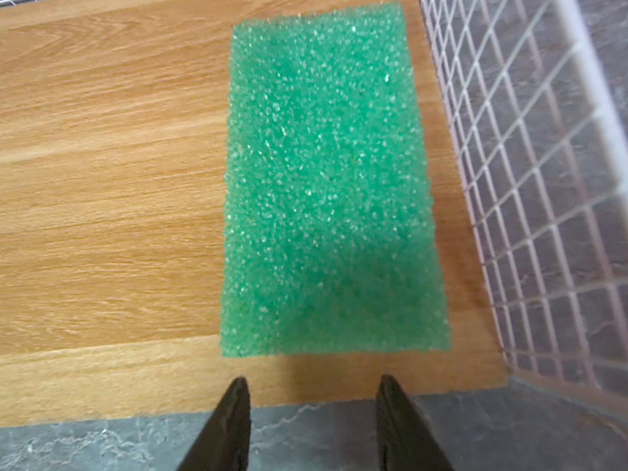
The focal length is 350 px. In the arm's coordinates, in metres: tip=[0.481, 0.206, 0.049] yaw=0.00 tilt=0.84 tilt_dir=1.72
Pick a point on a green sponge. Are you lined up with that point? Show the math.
Green sponge: pixel (328, 176)
Going straight down, the gripper lands at: (314, 388)
Gap right in the picture: about 0.008 m
Gap up in the picture: about 0.061 m
Picture right, in the arm's axes = (cos(yaw), sin(yaw)) = (cos(0.00), sin(0.00)) = (1.000, 0.000)
Picture up, in the arm's axes = (-sin(yaw), cos(yaw)) = (0.000, 1.000)
Move = gap right * picture right + gap up * picture up = 0.008 * (1.000, 0.000) + 0.061 * (0.000, 1.000) = (0.008, 0.061) m
Goal = tip + move = (0.481, 0.206) + (0.008, 0.061) = (0.489, 0.267) m
Distance to move = sqrt(0.008^2 + 0.061^2) = 0.062 m
Lined up (within 0.02 m)? 0.062 >= 0.02, so no
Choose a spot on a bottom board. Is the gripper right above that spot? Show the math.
Bottom board: pixel (33, 165)
Going straight down, the gripper lands at: (314, 388)
Gap right in the picture: about -0.124 m
Gap up in the picture: about 0.081 m
Picture right, in the arm's axes = (cos(yaw), sin(yaw)) = (cos(0.00), sin(0.00)) = (1.000, 0.000)
Picture up, in the arm's axes = (-sin(yaw), cos(yaw)) = (0.000, 1.000)
Move = gap right * picture right + gap up * picture up = -0.124 * (1.000, 0.000) + 0.081 * (0.000, 1.000) = (-0.124, 0.081) m
Goal = tip + move = (0.481, 0.206) + (-0.124, 0.081) = (0.357, 0.287) m
Distance to move = sqrt((-0.124)^2 + 0.081^2) = 0.148 m
Lined up (within 0.02 m)? 0.148 >= 0.02, so no
